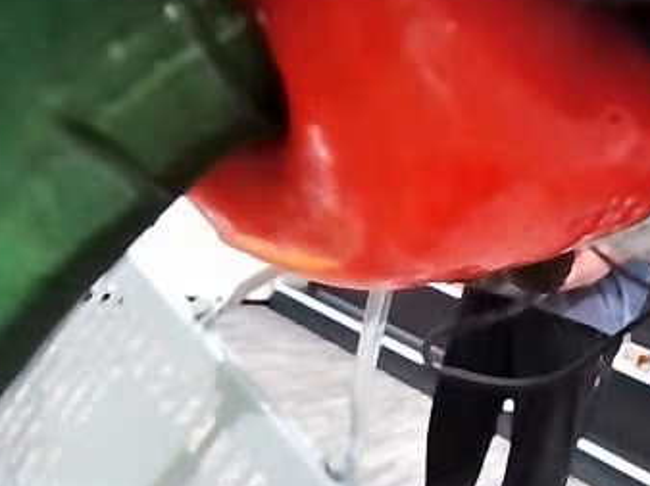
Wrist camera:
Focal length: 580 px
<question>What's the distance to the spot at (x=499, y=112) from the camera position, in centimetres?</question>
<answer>7.3 centimetres</answer>
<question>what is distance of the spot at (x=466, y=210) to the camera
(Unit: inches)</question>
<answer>3.1 inches</answer>
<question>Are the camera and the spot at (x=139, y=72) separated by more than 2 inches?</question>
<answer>yes</answer>
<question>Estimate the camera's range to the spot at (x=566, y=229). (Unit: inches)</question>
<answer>3.7 inches</answer>
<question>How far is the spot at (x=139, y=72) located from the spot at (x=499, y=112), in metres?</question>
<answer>0.042 metres</answer>
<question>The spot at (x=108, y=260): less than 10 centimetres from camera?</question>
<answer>yes</answer>
